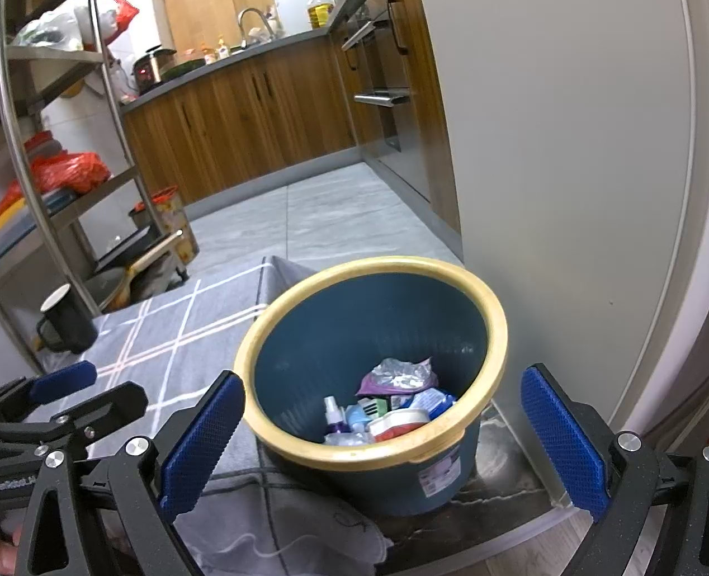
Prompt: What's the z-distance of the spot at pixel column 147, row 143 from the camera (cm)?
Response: 153.1 centimetres or so.

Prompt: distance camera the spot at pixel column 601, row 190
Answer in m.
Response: Its depth is about 0.159 metres.

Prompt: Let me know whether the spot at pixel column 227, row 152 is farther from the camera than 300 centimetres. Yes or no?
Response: No

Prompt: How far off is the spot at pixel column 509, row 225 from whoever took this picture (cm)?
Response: Roughly 29.5 centimetres from the viewpoint.

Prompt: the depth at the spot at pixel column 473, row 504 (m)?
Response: 0.368 metres, roughly.

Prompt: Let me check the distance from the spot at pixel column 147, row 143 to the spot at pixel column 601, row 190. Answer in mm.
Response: That's roughly 2025 millimetres.

